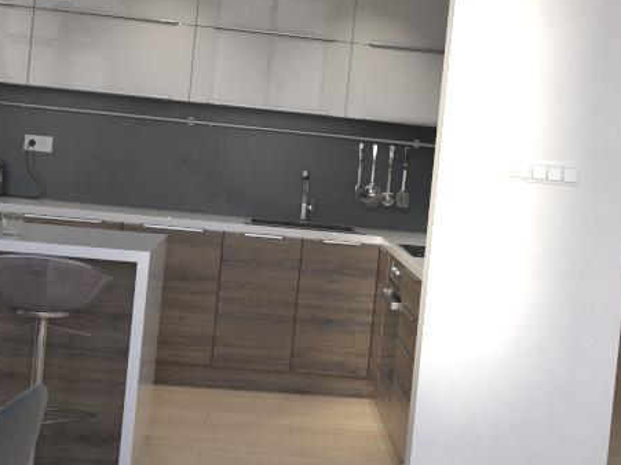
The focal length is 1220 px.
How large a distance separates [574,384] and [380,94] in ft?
8.02

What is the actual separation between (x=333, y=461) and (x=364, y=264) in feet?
4.79

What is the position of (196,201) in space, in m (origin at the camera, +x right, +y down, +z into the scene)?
(-0.63, -0.17, 6.84)

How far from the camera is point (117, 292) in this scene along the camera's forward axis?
4660mm

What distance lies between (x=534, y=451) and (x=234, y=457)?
124 cm

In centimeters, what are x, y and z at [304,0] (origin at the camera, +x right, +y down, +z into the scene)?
(-3, -123, 646)

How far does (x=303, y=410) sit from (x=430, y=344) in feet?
5.28

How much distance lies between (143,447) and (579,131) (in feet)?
7.10

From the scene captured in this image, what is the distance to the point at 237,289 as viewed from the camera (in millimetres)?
6284

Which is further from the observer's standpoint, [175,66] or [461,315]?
[175,66]

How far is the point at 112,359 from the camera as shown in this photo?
4677 millimetres

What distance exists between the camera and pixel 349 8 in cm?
647

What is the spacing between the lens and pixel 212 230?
625cm

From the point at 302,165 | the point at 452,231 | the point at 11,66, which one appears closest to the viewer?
the point at 452,231

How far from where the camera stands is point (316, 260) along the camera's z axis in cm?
629

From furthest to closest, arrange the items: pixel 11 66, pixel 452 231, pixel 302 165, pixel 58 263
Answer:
pixel 302 165 → pixel 11 66 → pixel 452 231 → pixel 58 263

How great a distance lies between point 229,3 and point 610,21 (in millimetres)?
2556

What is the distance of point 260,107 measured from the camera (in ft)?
21.3

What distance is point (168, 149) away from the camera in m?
6.81

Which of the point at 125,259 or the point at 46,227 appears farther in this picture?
the point at 46,227

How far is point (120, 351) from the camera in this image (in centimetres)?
468

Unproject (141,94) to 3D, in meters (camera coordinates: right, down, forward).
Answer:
(-0.88, -0.72, 6.47)

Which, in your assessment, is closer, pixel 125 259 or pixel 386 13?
pixel 125 259
